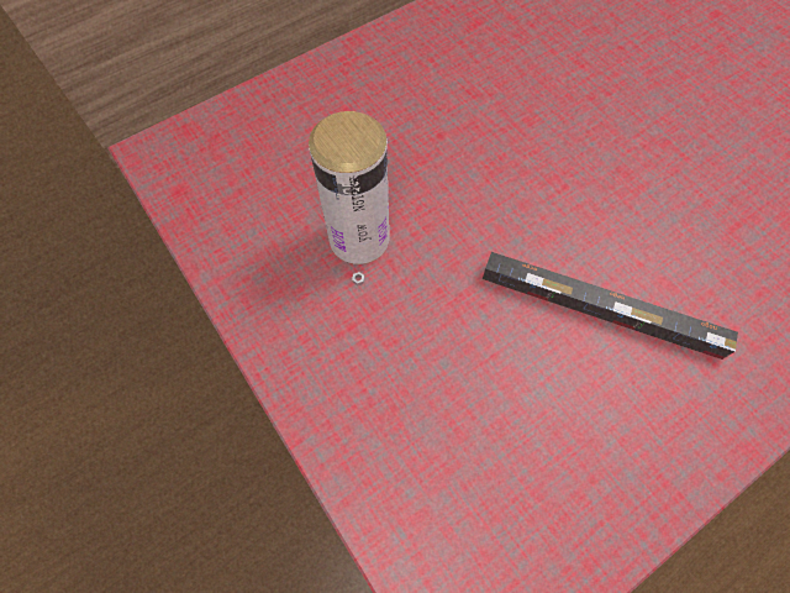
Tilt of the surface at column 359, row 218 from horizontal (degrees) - 90 deg
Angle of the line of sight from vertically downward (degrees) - 25 deg
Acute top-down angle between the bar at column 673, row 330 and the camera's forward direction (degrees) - 68 deg
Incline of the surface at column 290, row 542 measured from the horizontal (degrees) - 0 deg
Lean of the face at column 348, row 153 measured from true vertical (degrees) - 90 deg
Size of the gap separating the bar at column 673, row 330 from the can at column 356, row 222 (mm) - 87 millimetres
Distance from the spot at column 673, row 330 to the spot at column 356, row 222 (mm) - 262 millimetres
